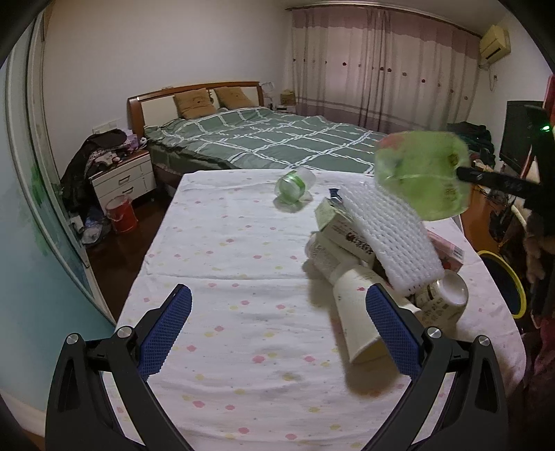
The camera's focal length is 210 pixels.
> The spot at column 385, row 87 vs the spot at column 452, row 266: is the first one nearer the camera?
Nope
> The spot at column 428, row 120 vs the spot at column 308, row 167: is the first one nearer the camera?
Nope
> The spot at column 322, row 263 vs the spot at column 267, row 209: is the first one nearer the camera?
Yep
